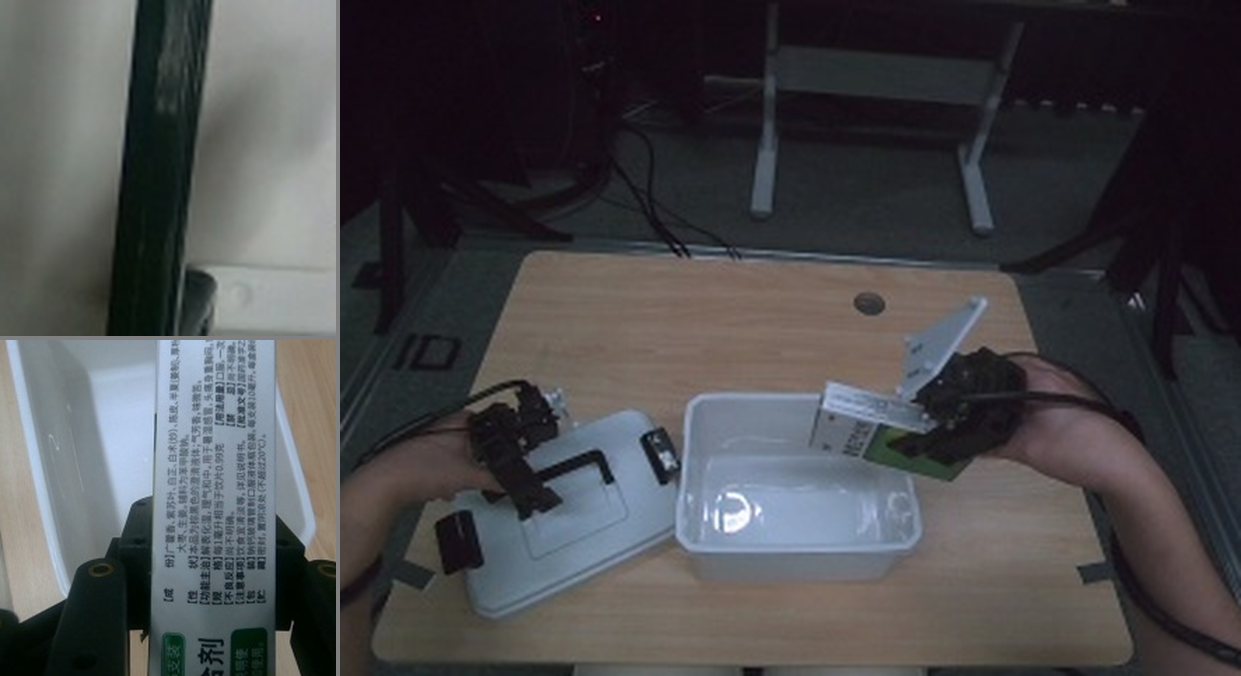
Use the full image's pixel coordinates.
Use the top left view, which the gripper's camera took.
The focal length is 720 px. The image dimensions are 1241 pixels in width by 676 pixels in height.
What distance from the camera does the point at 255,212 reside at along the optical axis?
15.9 cm

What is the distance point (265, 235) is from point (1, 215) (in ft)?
0.184

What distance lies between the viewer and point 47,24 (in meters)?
0.141

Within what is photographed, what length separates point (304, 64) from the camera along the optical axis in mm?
153

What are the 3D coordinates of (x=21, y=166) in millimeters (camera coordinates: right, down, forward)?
(-31, 0, 148)

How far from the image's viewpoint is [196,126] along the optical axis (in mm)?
92

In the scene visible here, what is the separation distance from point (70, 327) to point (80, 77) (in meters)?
0.055

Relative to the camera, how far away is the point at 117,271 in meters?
0.093

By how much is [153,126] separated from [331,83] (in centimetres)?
7.7

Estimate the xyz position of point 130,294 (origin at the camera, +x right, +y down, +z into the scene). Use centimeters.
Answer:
(-0.5, 1.6, 9.3)

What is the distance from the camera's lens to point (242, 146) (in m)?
0.155

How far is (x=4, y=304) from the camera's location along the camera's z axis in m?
0.155

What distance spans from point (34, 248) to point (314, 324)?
63mm

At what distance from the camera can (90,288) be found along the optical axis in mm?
157
